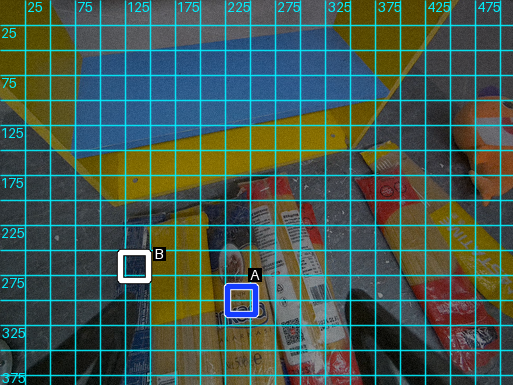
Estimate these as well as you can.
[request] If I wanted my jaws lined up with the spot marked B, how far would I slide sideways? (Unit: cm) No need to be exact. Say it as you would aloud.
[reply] Fifteen centimetres left.
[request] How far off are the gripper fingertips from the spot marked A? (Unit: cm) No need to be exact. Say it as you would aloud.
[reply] Twenty-one centimetres.
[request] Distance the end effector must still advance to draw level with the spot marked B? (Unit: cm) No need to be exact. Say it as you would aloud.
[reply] Seventeen centimetres.
